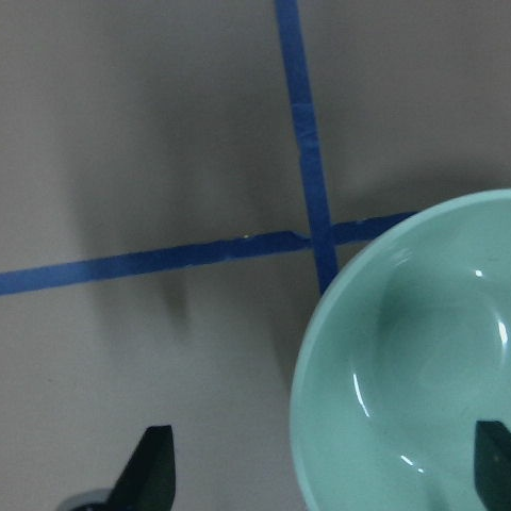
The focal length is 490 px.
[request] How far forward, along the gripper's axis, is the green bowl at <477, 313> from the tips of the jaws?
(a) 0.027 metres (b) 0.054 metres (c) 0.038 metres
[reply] (c)
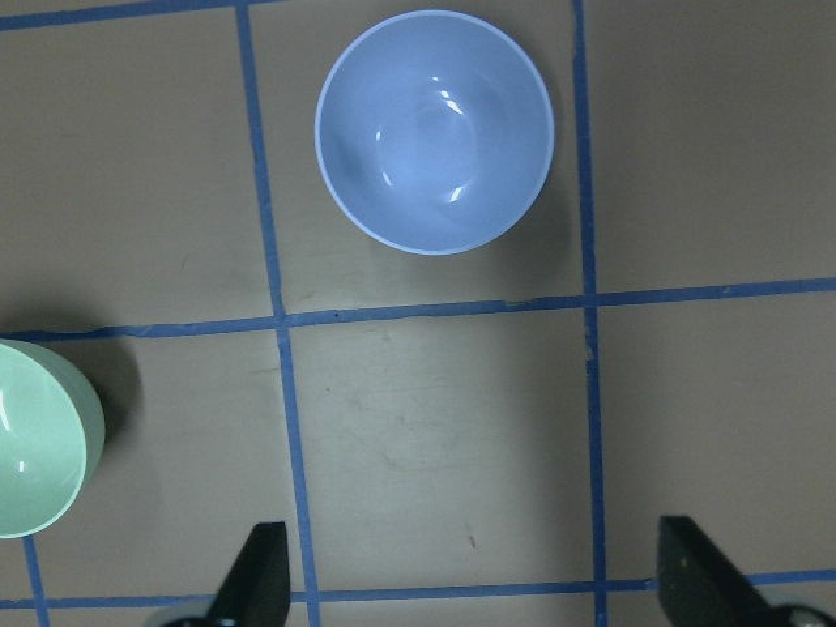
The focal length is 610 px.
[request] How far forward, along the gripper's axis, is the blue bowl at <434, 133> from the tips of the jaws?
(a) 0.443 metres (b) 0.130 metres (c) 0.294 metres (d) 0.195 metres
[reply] (c)
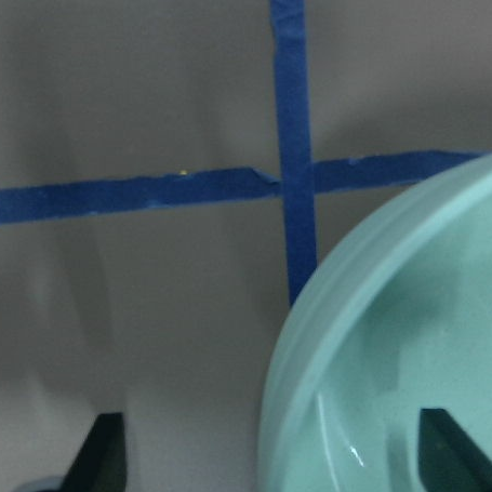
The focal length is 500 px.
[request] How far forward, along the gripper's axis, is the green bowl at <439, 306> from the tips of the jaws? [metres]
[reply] 0.013 metres
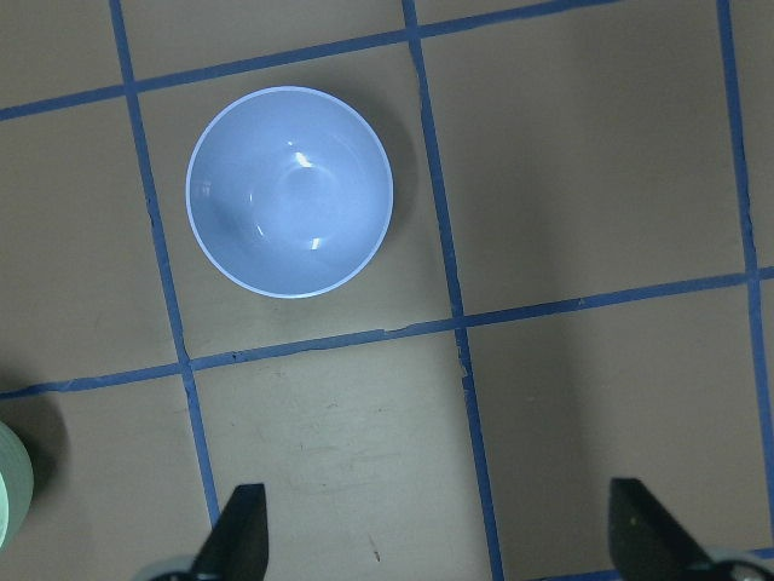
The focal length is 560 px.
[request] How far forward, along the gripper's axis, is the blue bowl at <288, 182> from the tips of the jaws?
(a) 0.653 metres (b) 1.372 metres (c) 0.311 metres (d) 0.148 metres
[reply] (c)
